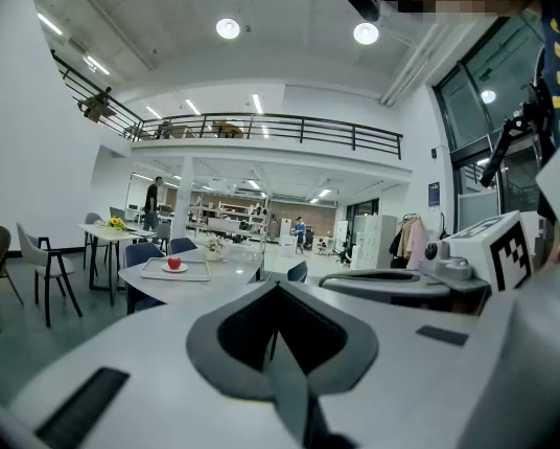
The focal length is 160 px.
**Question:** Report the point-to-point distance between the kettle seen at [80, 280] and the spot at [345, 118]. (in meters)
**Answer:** I don't see any kettle in this image.

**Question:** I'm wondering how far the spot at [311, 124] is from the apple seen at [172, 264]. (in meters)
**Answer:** Approx. 3.94m

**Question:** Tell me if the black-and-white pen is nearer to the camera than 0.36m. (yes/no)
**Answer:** I don't see a black-and-white pen.

